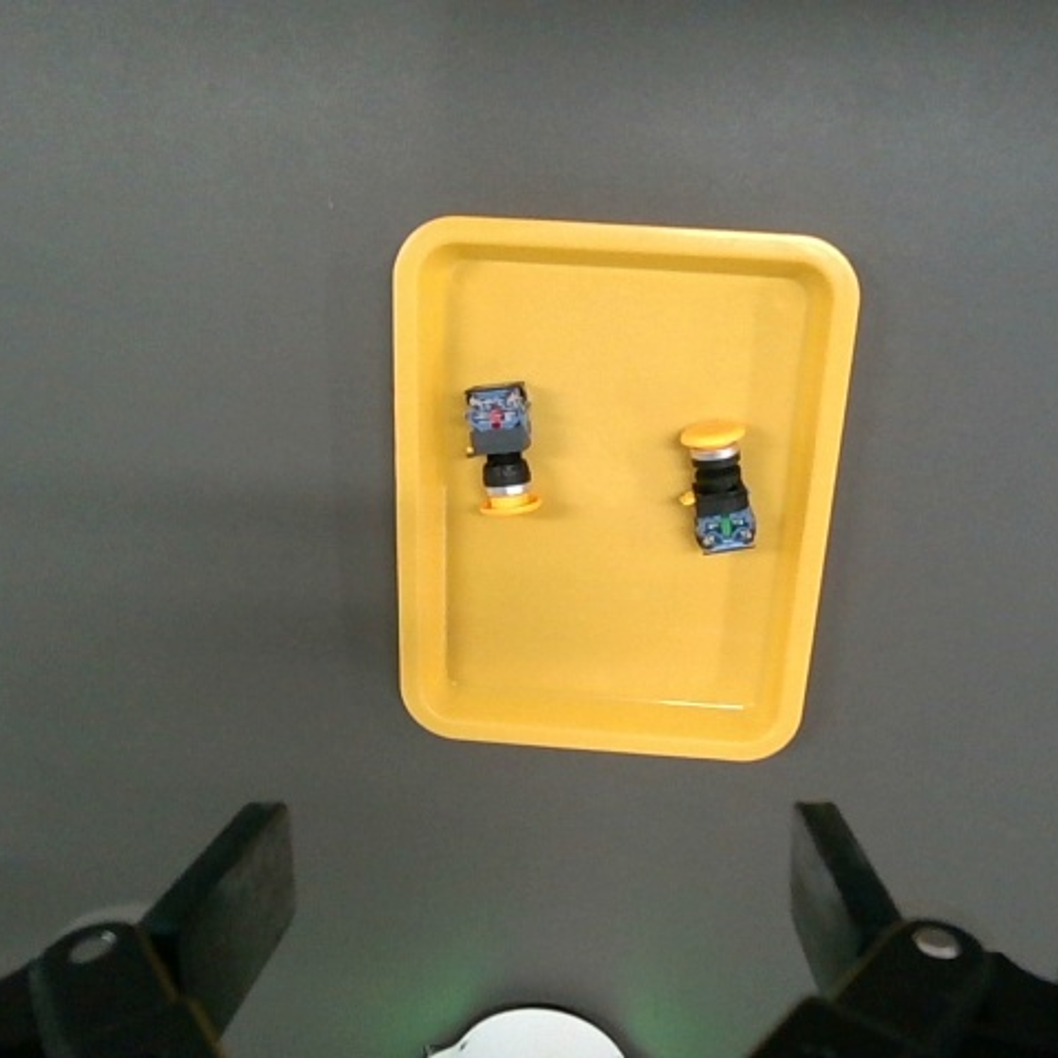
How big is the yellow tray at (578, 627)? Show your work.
Real span ≈ 33.2 cm
Edges: (598, 749), (630, 227)
Apparent span = √((630 - 598)² + (749 - 227)²) = 523 px
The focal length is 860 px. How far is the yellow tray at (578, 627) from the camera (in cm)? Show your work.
Depth = focal length · real span / apparent span = 860 · 33.2 / 523 = 54.6 cm
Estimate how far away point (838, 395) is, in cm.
49.2
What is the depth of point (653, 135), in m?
0.48
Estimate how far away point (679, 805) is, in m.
0.61
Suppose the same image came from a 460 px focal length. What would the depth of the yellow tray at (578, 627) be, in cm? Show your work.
Depth = focal length · real span / apparent span = 460 · 33.2 / 523 = 29.2 cm
